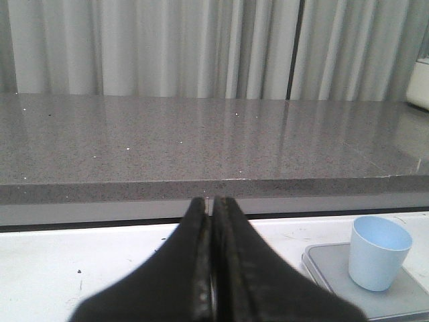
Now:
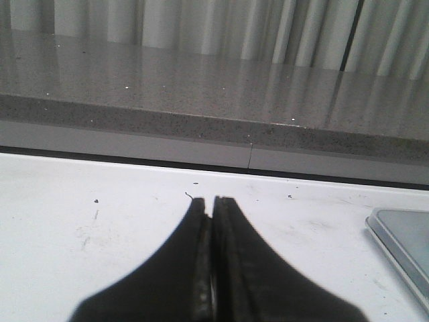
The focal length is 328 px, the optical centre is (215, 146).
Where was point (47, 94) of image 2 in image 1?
[25, 178]
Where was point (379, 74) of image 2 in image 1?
[320, 99]
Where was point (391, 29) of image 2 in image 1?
[325, 60]
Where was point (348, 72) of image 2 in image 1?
[293, 101]
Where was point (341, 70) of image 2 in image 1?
[287, 98]
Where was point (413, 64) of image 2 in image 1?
[349, 87]
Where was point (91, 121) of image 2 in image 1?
[66, 197]
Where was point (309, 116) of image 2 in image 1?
[254, 165]
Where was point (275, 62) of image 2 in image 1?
[228, 97]
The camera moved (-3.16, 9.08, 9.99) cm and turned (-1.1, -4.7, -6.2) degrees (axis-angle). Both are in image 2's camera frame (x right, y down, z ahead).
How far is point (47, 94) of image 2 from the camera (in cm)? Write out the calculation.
In image 1: (25, 178)
Lens distortion: small
Without the rotation = (25, 178) rotated by (1.1, 4.7, 6.2) degrees = (58, 152)
Disparity in y = 152 - 94 = 58 px
Pixels from centre = 152 - 146 = 6 px
Depth = (focal length * move down - pixels from centre * move ahead) / disparity = (328 * 9.08 - 6 * 9.99) / 58 = (2978.24 - 59.94) / 58 = 2918.3 / 58 = 50.3 cm
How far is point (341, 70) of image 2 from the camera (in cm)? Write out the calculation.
In image 1: (287, 98)
Lens distortion: small
Without the rotation = (287, 98) rotated by (1.1, 4.7, 6.2) degrees = (321, 100)
Disparity in y = 100 - 70 = 30 px
Pixels from centre = 100 - 146 = -46 px
Depth = (focal length * move down - pixels from centre * move ahead) / disparity = (328 * 9.08 - (-46) * 9.99) / 30 = (2978.24 - (-459.54)) / 30 = 3437.78 / 30 = 114.6 cm
